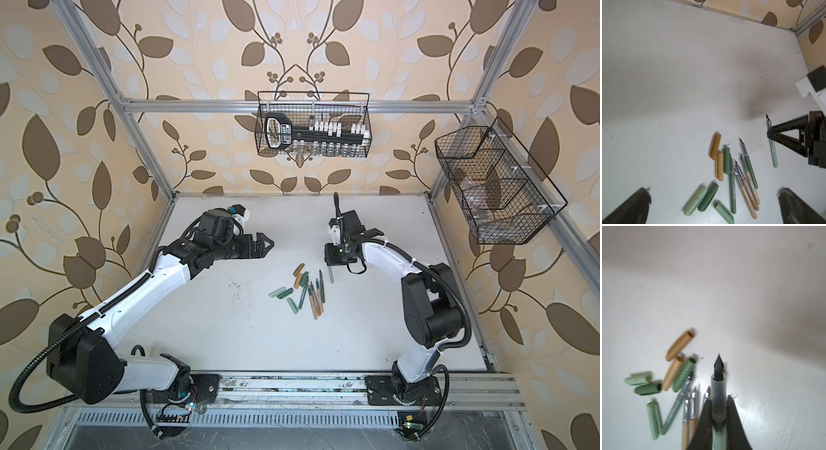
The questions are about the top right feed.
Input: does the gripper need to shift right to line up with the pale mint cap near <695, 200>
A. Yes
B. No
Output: B
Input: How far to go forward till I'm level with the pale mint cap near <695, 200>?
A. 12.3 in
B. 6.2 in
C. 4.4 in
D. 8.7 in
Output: C
